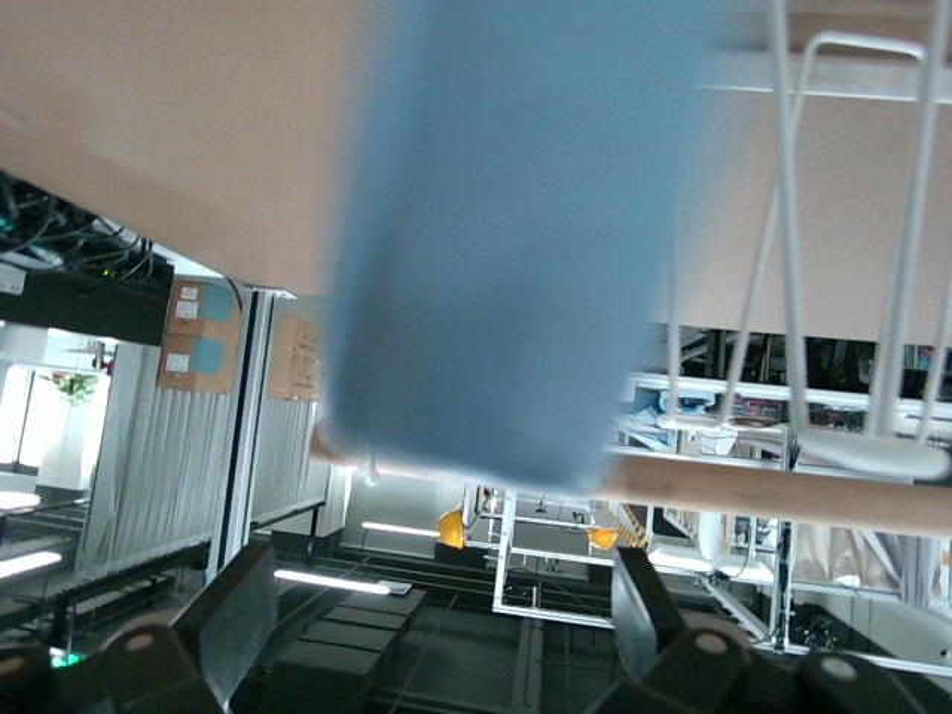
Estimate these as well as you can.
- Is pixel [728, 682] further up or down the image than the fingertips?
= down
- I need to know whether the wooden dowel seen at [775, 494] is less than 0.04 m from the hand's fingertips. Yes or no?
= no
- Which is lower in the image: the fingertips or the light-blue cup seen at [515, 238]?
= the fingertips
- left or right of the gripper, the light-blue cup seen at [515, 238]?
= right
